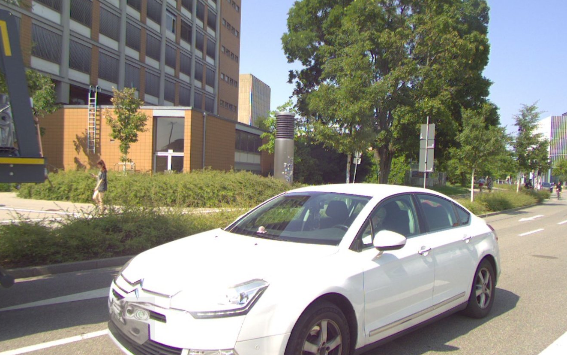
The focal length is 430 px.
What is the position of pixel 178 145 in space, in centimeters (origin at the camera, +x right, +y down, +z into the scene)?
(-726, -214, 2885)

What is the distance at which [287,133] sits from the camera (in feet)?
66.8

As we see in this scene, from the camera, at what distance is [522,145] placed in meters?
31.2

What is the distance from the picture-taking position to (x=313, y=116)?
523 inches

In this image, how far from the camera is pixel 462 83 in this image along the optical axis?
32.3m

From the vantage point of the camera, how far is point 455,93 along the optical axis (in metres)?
34.1

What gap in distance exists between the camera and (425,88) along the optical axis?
31439 millimetres

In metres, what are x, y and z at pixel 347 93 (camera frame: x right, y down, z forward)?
(2.01, -2.57, 13.91)

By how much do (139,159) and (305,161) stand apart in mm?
18641

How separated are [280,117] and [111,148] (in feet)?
38.4

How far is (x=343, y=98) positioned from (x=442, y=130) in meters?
25.3

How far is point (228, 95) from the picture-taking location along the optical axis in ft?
198

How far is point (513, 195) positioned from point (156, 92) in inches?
1279

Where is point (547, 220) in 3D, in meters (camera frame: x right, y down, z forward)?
(10.50, 1.67, 18.15)

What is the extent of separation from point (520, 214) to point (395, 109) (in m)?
14.2

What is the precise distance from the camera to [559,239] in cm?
1220

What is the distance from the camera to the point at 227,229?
14.1 feet

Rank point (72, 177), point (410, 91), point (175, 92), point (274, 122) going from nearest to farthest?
1. point (72, 177)
2. point (274, 122)
3. point (410, 91)
4. point (175, 92)

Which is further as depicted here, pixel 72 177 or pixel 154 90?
pixel 154 90

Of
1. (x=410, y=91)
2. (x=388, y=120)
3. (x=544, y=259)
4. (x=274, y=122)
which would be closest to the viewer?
(x=544, y=259)

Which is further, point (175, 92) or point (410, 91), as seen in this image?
point (175, 92)

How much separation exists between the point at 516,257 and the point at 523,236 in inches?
163

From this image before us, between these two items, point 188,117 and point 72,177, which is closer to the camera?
point 72,177
